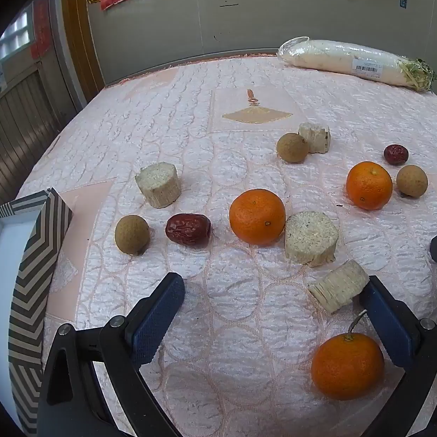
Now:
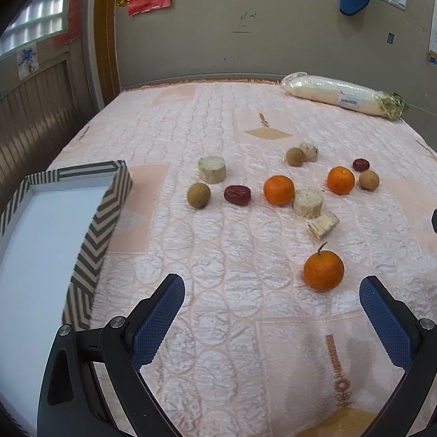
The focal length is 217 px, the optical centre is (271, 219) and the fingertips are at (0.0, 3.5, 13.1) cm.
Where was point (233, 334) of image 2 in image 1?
out of view
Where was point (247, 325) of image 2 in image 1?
out of view
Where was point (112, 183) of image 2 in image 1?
[35, 226]
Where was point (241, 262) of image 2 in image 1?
[186, 361]
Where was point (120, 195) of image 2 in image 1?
[52, 236]
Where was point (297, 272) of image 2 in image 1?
[285, 379]
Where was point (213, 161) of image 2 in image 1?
[158, 172]
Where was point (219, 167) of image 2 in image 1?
[164, 182]
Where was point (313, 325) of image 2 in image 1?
out of view
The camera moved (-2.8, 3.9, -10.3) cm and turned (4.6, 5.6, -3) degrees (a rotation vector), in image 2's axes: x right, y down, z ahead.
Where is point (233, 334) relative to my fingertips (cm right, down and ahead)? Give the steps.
Same point in image 1: out of view, so can't triangulate
Depth ≈ 14.1 cm
Right of the camera ≈ -2.8 cm
Down from the camera ≈ 8.4 cm
Offset = (right, down, depth) - fingertips = (-2.8, 8.4, 14.1) - (0.0, 3.5, 13.1) = (-2.8, 4.9, 1.0) cm
Between the fingers? no
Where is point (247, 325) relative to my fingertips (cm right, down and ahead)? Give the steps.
Same point in image 1: out of view, so can't triangulate
Depth ≈ 14.7 cm
Right of the camera ≈ -1.8 cm
Down from the camera ≈ 7.8 cm
Offset = (right, down, depth) - fingertips = (-1.8, 7.8, 14.7) - (0.0, 3.5, 13.1) = (-1.8, 4.3, 1.6) cm
Between the fingers? no
